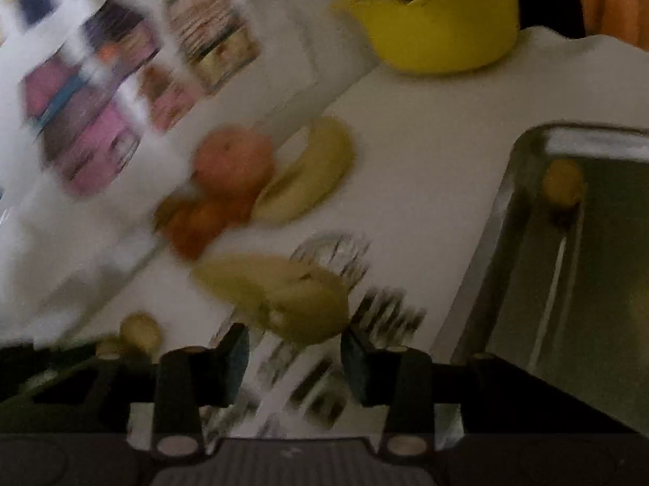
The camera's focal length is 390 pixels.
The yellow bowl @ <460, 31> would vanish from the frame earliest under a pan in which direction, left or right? left
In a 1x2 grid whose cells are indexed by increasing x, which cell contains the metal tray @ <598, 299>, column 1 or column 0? column 1
